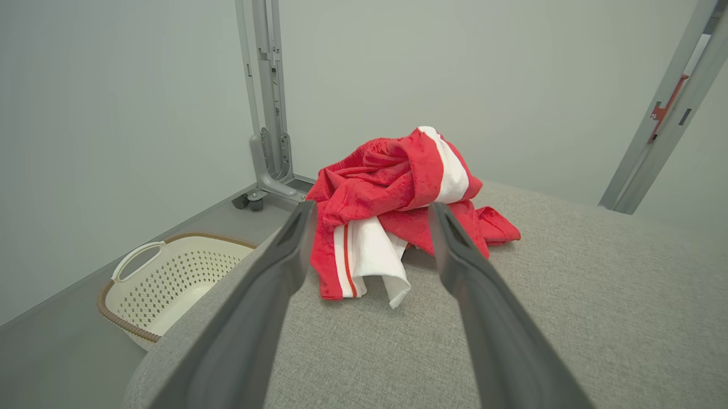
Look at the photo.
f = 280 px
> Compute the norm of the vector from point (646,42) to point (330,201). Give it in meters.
0.707 meters
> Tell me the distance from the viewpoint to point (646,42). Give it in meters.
0.518 meters
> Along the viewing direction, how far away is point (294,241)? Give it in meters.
0.084 meters
